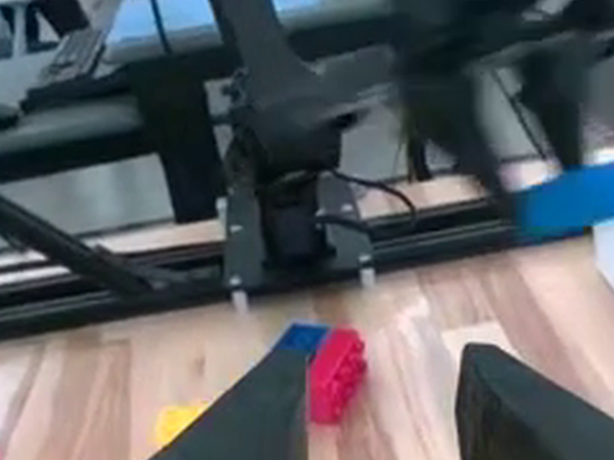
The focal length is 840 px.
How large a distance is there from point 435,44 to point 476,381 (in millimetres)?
323

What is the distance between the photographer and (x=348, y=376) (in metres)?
0.545

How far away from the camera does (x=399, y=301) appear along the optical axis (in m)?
0.656

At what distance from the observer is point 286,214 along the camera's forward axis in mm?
689

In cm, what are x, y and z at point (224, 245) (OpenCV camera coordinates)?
(-7.3, 1.4, 74.2)

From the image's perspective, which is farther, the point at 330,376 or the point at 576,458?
the point at 330,376

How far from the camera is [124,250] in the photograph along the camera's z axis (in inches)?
32.46

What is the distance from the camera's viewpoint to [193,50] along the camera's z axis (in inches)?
40.64

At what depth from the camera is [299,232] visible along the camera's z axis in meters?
0.695

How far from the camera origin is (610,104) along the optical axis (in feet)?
11.684

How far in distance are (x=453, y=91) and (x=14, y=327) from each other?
0.471m

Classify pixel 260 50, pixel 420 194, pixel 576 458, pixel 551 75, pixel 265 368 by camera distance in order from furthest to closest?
pixel 420 194 → pixel 260 50 → pixel 551 75 → pixel 265 368 → pixel 576 458

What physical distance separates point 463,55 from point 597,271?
1.060 ft

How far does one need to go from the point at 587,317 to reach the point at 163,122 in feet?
2.121

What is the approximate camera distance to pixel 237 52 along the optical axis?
657 millimetres

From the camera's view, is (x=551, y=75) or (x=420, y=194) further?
(x=420, y=194)

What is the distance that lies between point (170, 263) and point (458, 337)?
28.2cm

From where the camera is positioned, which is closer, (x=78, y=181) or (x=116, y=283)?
(x=116, y=283)

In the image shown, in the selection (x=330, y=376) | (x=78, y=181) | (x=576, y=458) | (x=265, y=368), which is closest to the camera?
(x=576, y=458)

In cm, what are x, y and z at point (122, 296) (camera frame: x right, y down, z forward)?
(-15.7, 5.7, 70.5)

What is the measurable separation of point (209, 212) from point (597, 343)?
664 mm

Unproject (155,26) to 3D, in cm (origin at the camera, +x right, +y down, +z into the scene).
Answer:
(-20.2, -27.1, 110.9)

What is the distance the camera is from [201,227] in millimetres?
848
